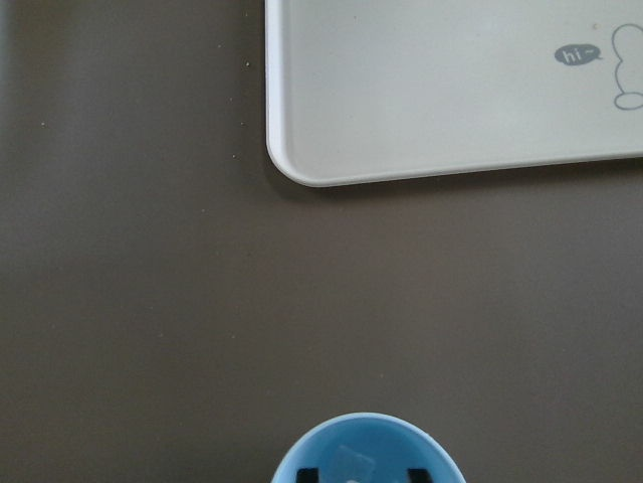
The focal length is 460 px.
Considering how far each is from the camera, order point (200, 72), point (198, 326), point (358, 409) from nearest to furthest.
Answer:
point (358, 409) < point (198, 326) < point (200, 72)

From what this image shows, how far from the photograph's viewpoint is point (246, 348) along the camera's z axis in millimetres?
271

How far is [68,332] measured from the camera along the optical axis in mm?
287

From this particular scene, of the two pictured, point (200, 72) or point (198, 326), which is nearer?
point (198, 326)

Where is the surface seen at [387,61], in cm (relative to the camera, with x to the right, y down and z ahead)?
(4.4, -12.1, 31.6)

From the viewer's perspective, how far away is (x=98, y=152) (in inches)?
12.75

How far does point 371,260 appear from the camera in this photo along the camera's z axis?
27.8 centimetres

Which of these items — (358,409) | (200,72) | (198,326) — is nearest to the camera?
(358,409)

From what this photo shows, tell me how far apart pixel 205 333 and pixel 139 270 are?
0.202 feet

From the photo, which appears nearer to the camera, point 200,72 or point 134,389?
point 134,389

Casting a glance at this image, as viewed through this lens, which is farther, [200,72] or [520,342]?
[200,72]

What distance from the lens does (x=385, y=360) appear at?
0.260 m

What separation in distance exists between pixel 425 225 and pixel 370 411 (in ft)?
0.365

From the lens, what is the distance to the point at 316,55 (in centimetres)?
32.5

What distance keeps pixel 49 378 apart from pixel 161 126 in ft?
0.580

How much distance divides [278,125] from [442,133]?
10.6 cm

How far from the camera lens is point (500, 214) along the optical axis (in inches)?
10.88

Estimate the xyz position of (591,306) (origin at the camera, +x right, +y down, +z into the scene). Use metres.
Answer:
(0.148, 0.037, 0.255)

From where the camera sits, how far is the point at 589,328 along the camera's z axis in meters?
0.252

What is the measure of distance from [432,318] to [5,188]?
302mm

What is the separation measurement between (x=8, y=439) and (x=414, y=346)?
0.244 meters

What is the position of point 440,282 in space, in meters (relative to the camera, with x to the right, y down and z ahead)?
(0.068, 0.025, 0.269)

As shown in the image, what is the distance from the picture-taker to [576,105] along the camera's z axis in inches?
11.42
